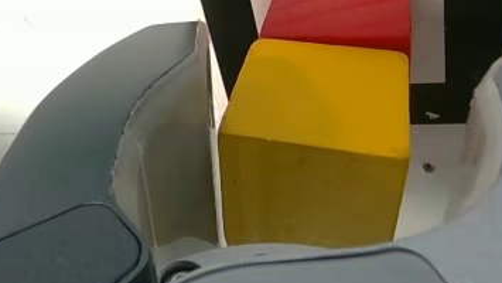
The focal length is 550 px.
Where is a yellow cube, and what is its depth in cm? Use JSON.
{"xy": [313, 137], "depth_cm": 11.7}
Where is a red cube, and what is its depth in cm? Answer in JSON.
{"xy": [325, 7], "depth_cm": 15.9}
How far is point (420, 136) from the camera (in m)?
0.20
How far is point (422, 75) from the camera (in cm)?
18.9
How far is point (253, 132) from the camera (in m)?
0.12
